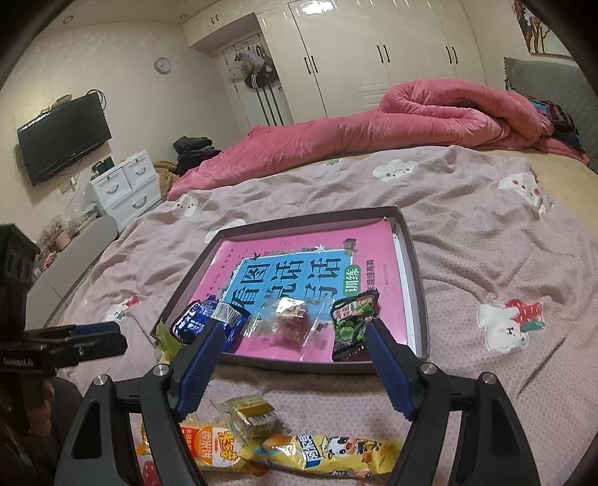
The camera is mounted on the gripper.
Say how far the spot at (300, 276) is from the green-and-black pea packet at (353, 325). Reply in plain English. A straight line from the spot at (300, 276) to the green-and-black pea packet at (353, 325) would be 12.0 centimeters long.
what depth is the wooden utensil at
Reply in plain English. I don't see any wooden utensil in this image.
